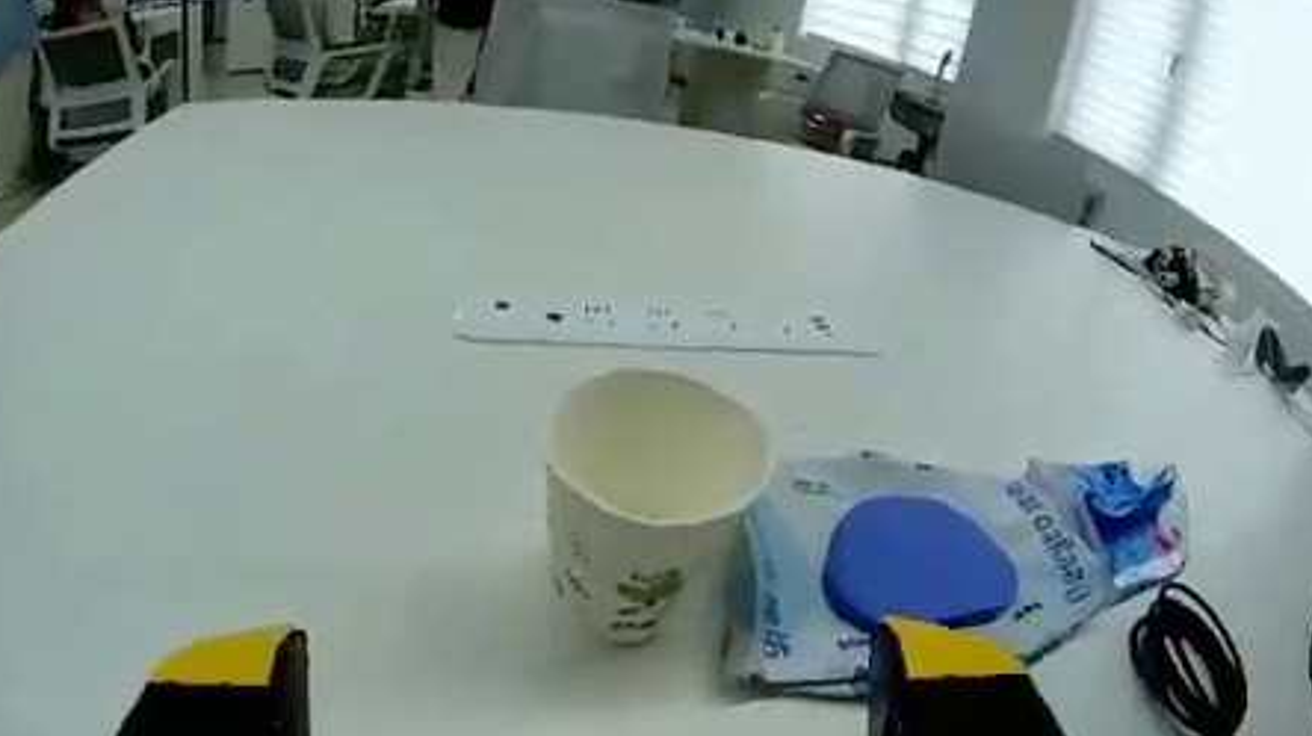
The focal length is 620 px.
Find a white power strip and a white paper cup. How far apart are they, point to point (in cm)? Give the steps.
White power strip: pixel (483, 320), depth ≈ 36.9 cm
White paper cup: pixel (660, 462), depth ≈ 20.8 cm
Difference in the image plane ≈ 10.5 cm
Depth difference = 36.9 - 20.8 = 16.1 cm
Distance = sqrt(difference in the image plane^2 + depth difference^2) = sqrt(10.5^2 + 16.1^2) = 19.2 cm
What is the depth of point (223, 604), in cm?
18.7
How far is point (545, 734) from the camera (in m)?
0.17
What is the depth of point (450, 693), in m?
0.18
